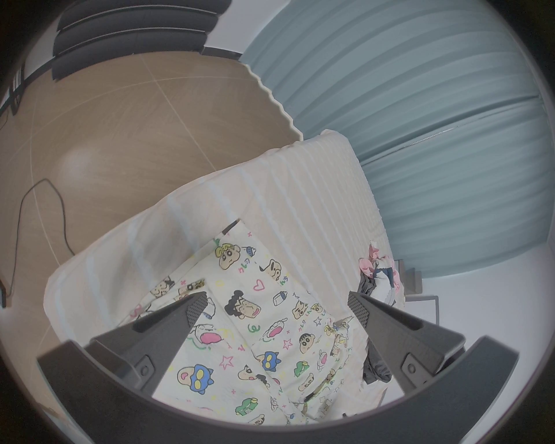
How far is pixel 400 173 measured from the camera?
41.24 inches

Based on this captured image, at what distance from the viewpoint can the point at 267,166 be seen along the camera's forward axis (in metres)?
0.358

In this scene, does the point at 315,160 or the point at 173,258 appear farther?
the point at 315,160

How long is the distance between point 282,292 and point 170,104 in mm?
1047

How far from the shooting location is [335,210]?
1.718 feet

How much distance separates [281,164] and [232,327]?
1.243 ft

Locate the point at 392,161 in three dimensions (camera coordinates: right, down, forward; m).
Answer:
(0.979, -0.517, 1.034)

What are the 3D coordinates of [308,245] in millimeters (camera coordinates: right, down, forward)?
(79, 60, 377)

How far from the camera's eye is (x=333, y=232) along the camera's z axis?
47.9 cm

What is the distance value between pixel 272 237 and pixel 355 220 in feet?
1.626

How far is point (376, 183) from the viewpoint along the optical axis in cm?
123.6

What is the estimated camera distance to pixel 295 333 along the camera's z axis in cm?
27.6

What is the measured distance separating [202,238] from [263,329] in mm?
189

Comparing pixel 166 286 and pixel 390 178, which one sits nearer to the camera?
pixel 166 286

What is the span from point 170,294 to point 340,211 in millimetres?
567

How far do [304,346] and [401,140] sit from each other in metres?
1.469

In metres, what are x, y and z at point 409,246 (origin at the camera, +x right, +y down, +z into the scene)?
(1.507, 0.279, 1.362)

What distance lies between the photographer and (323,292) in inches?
14.62

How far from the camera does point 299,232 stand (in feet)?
1.199

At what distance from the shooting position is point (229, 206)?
0.260 metres

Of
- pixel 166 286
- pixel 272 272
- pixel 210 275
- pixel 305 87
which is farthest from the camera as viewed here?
pixel 305 87

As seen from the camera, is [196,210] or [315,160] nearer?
[196,210]

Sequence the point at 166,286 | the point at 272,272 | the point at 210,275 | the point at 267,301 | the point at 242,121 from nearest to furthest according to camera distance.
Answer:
the point at 166,286 → the point at 210,275 → the point at 267,301 → the point at 272,272 → the point at 242,121
